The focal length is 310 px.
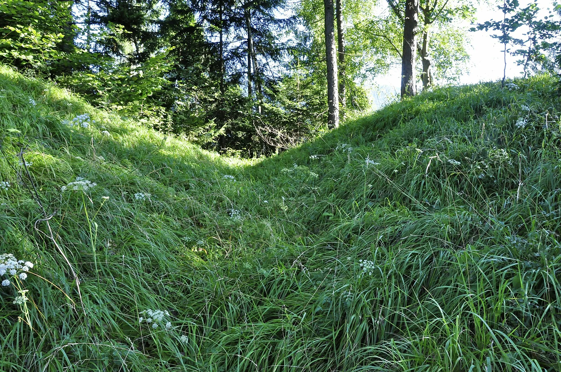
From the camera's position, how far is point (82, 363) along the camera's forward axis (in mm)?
1710

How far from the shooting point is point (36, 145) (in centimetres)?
358

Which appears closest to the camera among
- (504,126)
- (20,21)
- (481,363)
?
(481,363)

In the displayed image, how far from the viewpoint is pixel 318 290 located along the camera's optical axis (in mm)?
2385

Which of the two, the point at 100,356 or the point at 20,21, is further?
the point at 20,21

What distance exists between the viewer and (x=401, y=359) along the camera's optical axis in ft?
5.40

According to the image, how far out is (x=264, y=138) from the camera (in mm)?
9305

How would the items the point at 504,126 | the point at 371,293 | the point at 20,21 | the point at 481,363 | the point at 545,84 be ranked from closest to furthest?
the point at 481,363, the point at 371,293, the point at 504,126, the point at 545,84, the point at 20,21

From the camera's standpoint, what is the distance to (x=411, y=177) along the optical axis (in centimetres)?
361

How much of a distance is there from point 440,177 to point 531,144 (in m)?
1.08

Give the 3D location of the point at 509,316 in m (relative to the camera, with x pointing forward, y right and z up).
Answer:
(1.76, 1.29, -0.74)

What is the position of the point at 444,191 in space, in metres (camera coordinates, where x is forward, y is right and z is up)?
(3.28, 1.72, -0.06)

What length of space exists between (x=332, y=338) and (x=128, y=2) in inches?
477

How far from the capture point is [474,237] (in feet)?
7.97

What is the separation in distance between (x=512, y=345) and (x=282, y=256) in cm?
178

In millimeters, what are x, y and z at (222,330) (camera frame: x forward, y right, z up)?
(2223, -413, -1031)

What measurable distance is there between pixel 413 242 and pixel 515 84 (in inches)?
176

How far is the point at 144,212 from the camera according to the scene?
3.29 meters

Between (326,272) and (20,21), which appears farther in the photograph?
(20,21)

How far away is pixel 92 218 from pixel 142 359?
1.50m

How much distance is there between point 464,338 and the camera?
5.56ft

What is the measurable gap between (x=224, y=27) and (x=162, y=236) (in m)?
11.9
